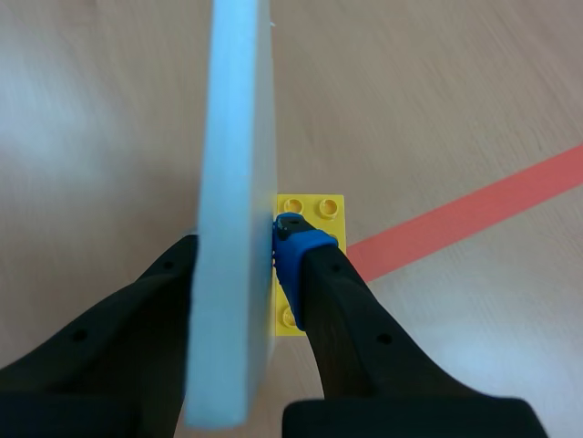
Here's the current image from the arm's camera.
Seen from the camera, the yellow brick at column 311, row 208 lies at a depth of 18 cm.
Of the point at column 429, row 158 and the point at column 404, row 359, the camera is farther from the point at column 429, row 158.
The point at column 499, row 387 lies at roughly 16 cm from the camera.
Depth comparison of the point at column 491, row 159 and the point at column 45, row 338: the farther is the point at column 491, row 159.
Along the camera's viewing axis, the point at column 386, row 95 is 21 cm out.
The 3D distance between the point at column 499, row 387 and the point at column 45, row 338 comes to 22 cm.
